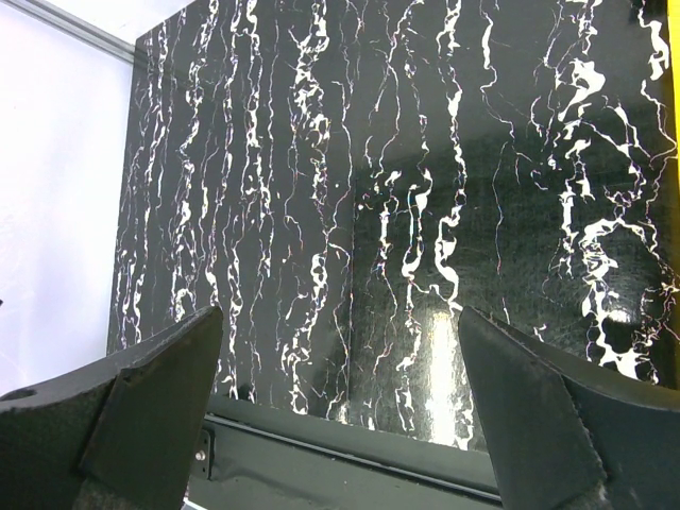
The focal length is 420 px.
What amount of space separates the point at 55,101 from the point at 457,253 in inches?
32.82

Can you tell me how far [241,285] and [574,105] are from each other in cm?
46.8

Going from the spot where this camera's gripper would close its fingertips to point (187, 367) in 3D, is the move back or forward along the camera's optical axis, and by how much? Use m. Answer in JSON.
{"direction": "back", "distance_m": 0.034}

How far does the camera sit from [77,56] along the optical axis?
33.03 inches

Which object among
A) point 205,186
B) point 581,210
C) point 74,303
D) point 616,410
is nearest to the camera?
point 616,410

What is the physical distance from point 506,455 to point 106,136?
3.254 ft

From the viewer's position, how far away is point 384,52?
0.51 metres

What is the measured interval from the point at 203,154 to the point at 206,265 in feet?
0.63

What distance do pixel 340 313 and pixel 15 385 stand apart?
2.148 ft

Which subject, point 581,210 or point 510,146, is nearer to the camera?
point 581,210

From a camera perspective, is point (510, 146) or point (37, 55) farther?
point (37, 55)

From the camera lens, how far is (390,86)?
0.50m

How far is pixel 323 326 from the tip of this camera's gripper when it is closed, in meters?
0.38

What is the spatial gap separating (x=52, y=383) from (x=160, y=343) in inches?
1.01

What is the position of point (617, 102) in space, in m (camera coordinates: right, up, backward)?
(0.239, 0.137, -0.359)

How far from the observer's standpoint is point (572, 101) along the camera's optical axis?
380 millimetres

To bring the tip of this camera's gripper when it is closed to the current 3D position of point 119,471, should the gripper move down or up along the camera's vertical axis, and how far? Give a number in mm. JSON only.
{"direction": "down", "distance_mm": 22}

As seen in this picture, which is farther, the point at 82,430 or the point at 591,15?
the point at 591,15

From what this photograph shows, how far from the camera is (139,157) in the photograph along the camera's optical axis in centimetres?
83.1

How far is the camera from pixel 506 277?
0.40 metres

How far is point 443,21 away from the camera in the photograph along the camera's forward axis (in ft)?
1.53

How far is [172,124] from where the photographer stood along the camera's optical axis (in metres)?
0.78

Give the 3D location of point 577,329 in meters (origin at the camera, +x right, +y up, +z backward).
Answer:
(0.203, -0.061, -0.359)

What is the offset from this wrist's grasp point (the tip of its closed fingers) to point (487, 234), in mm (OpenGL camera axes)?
(144, 45, -264)

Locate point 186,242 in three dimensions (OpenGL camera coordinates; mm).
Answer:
(-269, 29, -707)

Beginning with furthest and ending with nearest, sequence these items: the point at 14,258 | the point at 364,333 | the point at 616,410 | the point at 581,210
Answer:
the point at 14,258 → the point at 364,333 → the point at 581,210 → the point at 616,410

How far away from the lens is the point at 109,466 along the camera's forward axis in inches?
3.06
